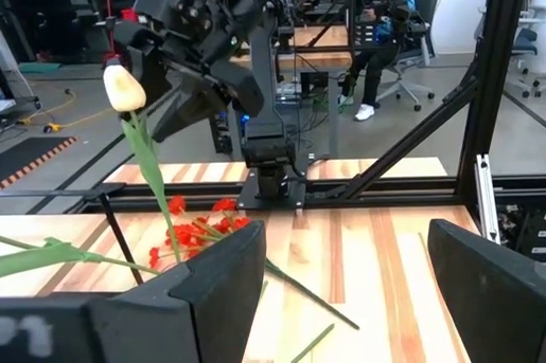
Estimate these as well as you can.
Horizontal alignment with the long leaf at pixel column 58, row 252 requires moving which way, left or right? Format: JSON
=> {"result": "left"}
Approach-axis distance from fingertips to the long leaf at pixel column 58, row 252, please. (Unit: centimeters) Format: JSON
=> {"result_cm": 16}
